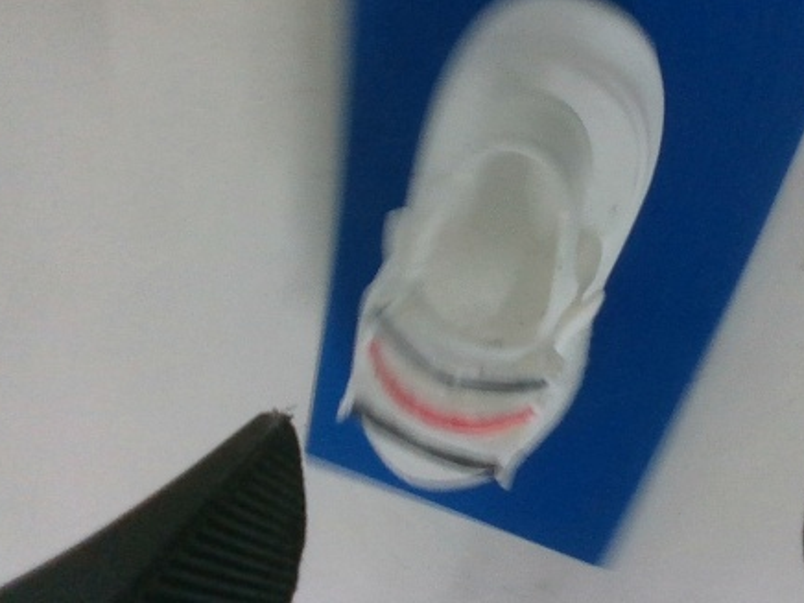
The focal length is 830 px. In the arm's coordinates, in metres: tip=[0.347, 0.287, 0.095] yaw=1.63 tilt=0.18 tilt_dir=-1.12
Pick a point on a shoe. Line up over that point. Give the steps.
Shoe: pixel (513, 255)
Where the gripper would land: (584, 285)
Gap right in the picture ≈ -0.016 m
Gap up in the picture ≈ 0.007 m
Picture right, in the arm's axes = (cos(yaw), sin(yaw)) = (cos(1.63), sin(1.63)) = (-0.059, 0.998)
Picture up, in the arm's axes = (-sin(yaw), cos(yaw)) = (-0.998, -0.059)
Move = gap right × picture right + gap up × picture up = -0.016 × (-0.059, 0.998) + 0.007 × (-0.998, -0.059) = (-0.006, -0.016) m
New position = tip + move = (0.347, 0.287) + (-0.006, -0.016) = (0.341, 0.271) m
Length of the move = √((-0.006)² + (-0.016)²) = 0.017 m
Already lined up (within 0.02 m)? 0.017 < 0.02, so yes
